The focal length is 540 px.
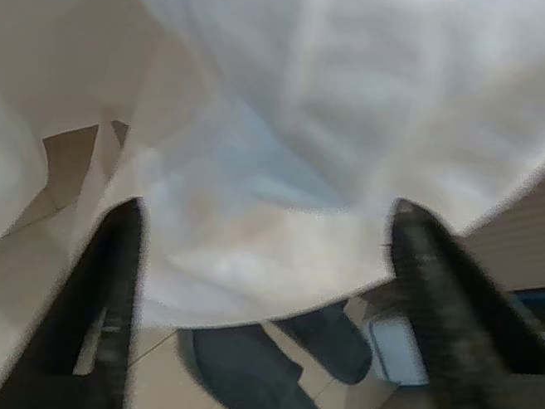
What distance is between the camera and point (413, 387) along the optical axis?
2.930 ft

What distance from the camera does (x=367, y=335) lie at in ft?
2.980

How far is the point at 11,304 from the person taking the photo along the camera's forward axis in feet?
1.782

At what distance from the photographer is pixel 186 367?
0.691 meters

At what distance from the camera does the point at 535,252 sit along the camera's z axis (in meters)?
0.690

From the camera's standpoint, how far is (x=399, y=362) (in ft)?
2.905

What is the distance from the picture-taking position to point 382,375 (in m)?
0.915

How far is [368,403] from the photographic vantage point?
0.888 meters
